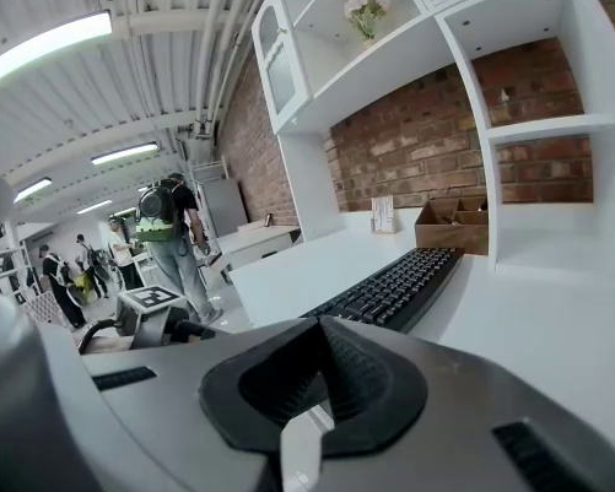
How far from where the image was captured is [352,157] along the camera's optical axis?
81.6cm

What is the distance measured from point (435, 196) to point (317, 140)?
1.979ft

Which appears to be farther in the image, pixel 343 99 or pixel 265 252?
pixel 265 252

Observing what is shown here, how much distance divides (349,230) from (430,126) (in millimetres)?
551

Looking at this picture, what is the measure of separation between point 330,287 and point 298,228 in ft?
3.691

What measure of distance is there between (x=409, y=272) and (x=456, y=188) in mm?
427

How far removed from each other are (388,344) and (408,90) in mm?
780

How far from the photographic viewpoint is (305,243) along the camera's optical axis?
2.783 feet

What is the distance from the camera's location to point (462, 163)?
0.446m

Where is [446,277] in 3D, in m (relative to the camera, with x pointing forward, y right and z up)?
(0.275, 0.240, -0.061)

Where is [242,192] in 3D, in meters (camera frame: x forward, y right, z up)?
(2.767, -1.030, 0.833)

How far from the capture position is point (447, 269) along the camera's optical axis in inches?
11.55

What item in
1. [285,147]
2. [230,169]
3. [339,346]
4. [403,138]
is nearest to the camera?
[339,346]

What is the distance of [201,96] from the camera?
1.729 metres

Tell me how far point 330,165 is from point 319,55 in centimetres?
55.0

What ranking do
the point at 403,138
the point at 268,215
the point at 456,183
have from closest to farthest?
the point at 456,183 < the point at 403,138 < the point at 268,215

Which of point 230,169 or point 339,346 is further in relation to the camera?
point 230,169

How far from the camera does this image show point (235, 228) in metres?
2.695

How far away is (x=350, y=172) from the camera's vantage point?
34.11 inches

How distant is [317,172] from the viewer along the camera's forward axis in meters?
0.850

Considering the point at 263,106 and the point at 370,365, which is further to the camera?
the point at 263,106

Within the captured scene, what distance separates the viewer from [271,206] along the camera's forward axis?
6.315 feet

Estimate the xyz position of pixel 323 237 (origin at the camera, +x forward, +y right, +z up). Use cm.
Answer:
(86.6, 7.5, 4.0)
